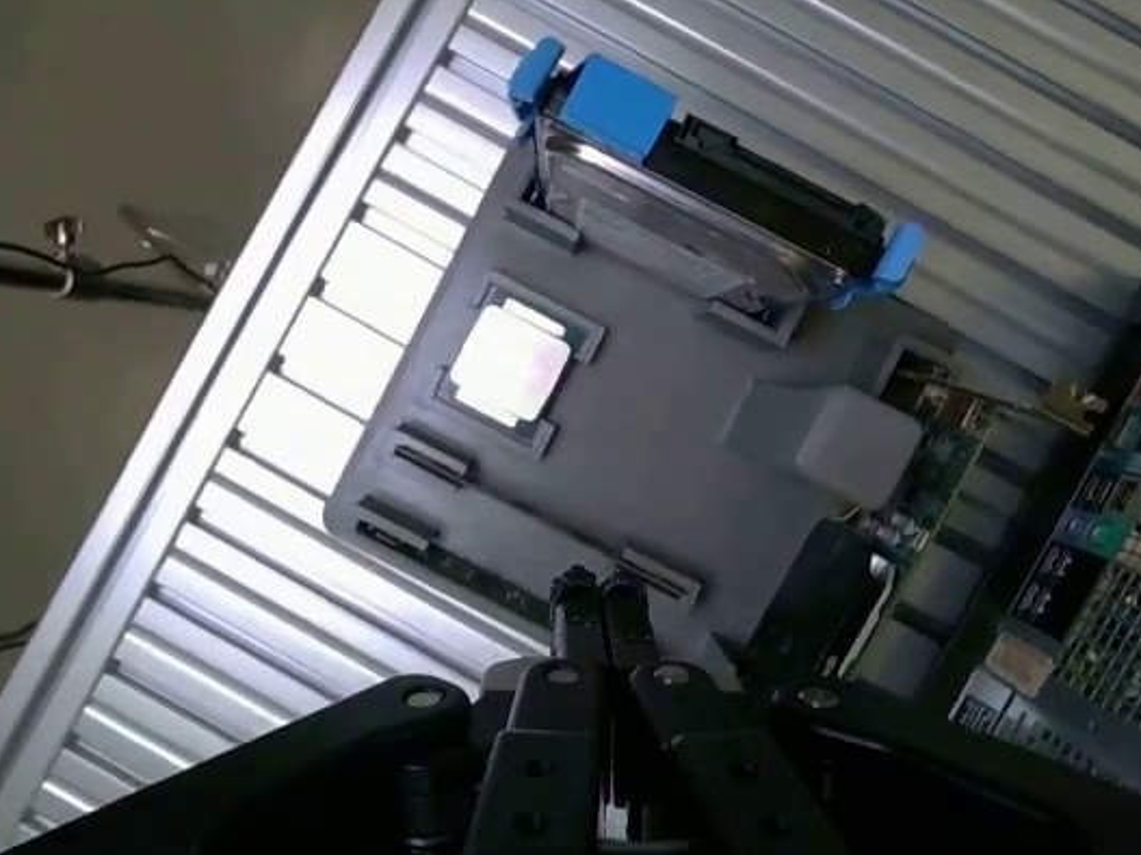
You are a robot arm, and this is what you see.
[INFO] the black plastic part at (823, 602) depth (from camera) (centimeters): 31.9
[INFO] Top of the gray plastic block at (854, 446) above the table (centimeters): 14.4
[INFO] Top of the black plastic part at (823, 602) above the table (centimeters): 7.7
